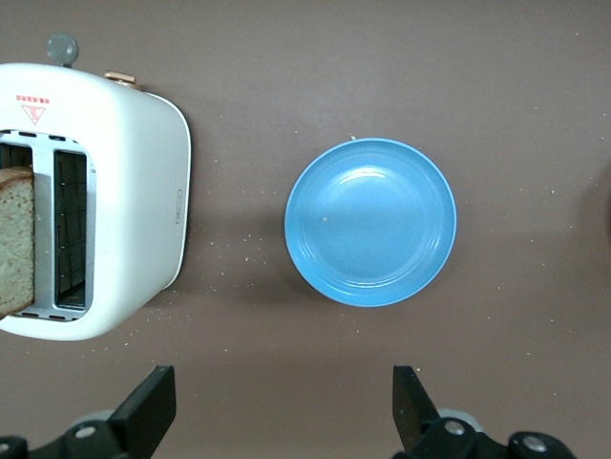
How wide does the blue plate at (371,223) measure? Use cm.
19.9
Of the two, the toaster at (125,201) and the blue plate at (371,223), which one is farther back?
blue plate
